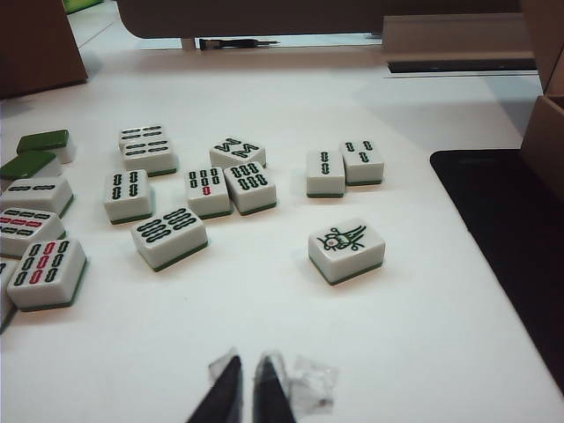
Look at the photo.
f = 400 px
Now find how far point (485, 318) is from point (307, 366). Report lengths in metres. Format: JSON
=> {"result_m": 0.112}
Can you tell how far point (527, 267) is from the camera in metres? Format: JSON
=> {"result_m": 0.271}
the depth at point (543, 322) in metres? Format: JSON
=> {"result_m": 0.236}
